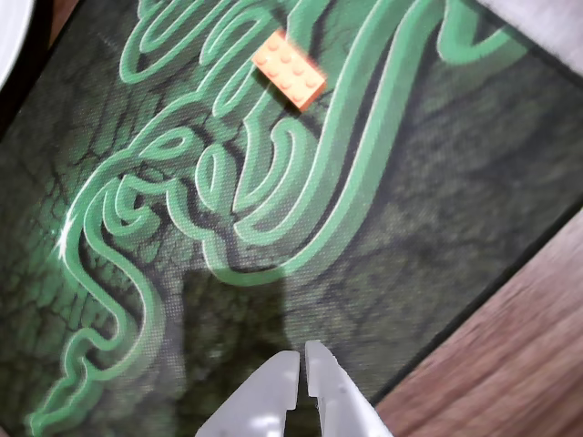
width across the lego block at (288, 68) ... 2.0 cm
